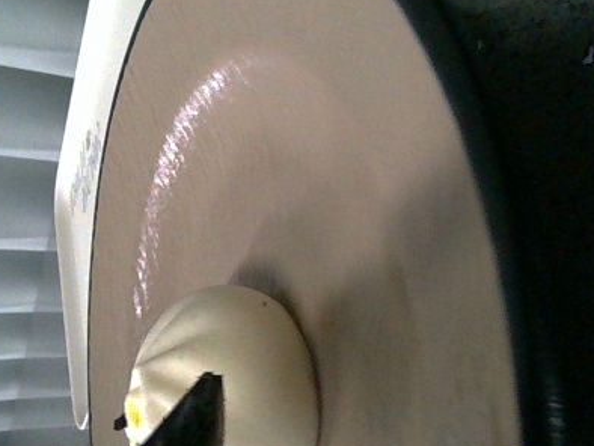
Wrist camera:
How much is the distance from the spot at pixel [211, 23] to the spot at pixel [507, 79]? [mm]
74 mm
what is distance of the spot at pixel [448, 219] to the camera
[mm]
76 mm
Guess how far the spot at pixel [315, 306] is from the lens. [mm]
140 mm
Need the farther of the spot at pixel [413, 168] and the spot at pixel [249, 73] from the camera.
the spot at pixel [249, 73]
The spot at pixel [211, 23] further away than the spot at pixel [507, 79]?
yes
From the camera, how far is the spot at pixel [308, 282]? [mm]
143 mm
